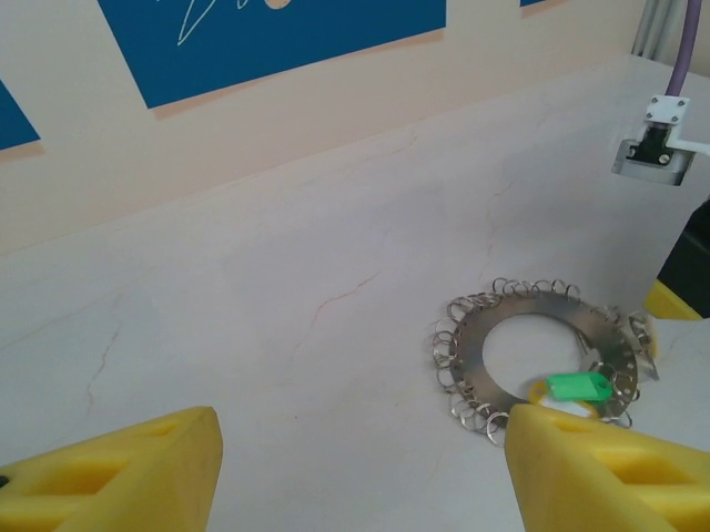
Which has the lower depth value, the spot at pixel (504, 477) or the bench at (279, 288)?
The spot at pixel (504, 477) is the nearer one.

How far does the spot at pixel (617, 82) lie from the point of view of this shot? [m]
Roughly 0.701 m from the viewpoint.

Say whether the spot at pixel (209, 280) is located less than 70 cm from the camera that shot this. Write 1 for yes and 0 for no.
1

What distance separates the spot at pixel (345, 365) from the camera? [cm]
Around 37.7 cm.

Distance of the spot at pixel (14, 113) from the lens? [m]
About 0.480 m from the camera.

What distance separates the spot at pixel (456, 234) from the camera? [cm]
Roughly 48.2 cm.

